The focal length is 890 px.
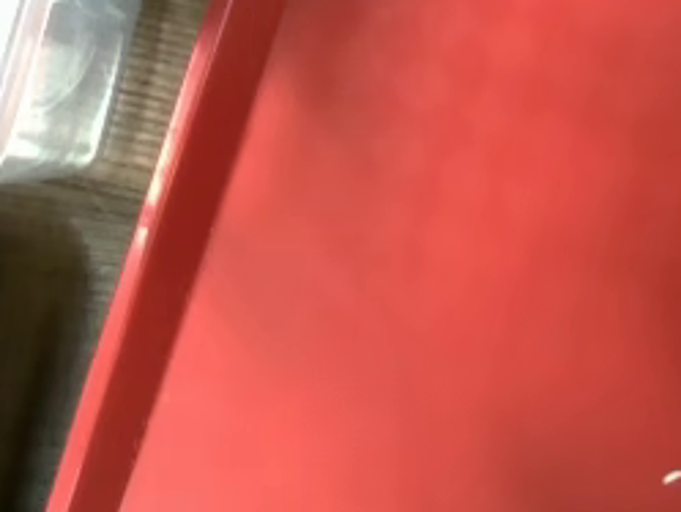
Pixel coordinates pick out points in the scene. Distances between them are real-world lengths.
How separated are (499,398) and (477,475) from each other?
22 mm

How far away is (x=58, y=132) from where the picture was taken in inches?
8.57

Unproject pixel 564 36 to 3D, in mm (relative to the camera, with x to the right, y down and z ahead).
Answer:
(59, -57, 231)

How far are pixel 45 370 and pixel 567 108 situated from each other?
152 mm

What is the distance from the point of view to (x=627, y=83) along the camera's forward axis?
231 millimetres

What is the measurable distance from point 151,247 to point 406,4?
0.292 feet

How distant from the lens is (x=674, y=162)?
0.760 feet

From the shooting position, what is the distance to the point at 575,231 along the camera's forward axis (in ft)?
0.77

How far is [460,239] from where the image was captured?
0.23m

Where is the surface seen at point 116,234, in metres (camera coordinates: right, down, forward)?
(-0.056, -0.005, 0.239)

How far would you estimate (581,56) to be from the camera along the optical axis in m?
0.23

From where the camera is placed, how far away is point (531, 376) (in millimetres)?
235

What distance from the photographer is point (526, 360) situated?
0.772 feet

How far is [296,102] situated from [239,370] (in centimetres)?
7.1

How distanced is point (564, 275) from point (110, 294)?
11.9 centimetres

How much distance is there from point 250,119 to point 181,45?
0.081 ft

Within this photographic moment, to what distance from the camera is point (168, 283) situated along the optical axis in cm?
23.5

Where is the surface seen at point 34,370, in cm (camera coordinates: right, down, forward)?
(-7.8, 3.0, 24.1)
